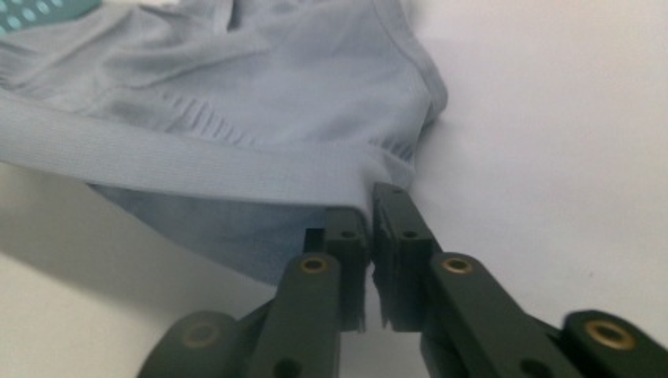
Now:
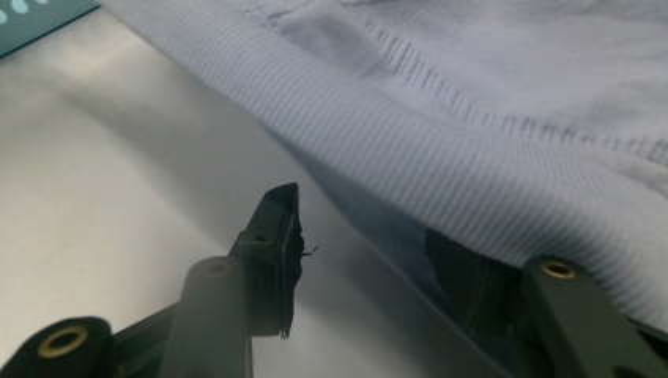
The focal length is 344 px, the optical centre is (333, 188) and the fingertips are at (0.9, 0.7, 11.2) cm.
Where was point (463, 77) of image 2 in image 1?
[249, 122]
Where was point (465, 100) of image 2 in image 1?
[249, 138]
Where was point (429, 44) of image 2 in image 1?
[223, 100]
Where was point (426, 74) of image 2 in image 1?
[219, 125]
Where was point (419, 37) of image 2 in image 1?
[215, 95]
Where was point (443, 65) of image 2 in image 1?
[233, 114]
